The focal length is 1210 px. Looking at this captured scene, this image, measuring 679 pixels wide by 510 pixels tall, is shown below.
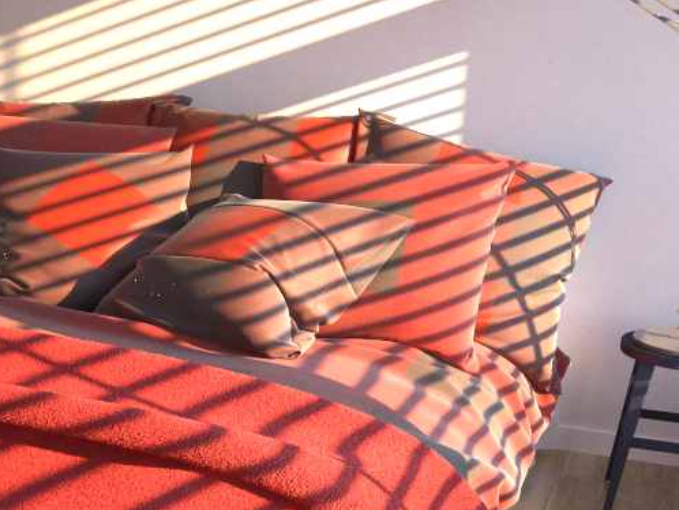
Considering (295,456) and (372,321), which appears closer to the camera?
(295,456)

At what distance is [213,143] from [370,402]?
1.29 m

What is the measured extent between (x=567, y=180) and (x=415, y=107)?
0.57 m

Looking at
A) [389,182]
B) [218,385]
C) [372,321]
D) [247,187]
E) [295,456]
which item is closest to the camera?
[295,456]

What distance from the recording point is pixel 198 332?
9.46ft

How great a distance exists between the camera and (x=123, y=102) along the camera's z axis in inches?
151

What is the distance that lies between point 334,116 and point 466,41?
18.5 inches

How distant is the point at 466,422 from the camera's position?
2751 millimetres

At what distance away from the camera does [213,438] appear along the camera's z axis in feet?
6.41

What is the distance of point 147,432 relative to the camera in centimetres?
197

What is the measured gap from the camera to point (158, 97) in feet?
12.7

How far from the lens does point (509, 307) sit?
3.27m

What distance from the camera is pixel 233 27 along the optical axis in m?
3.91

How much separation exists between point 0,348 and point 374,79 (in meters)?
1.77

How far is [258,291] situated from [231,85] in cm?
128

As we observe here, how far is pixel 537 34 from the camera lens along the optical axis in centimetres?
364

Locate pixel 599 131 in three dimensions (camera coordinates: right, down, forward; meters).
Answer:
(0.79, -0.37, 3.64)

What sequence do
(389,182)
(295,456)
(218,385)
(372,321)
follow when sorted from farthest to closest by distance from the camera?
(389,182), (372,321), (218,385), (295,456)

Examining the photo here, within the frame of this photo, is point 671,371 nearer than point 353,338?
No

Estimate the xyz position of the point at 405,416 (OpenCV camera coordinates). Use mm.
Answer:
(143, 349, 2600)

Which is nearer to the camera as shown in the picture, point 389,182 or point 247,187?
point 389,182

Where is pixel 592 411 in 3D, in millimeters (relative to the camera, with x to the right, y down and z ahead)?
(797, 492, 3788)

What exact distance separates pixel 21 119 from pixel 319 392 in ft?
5.12
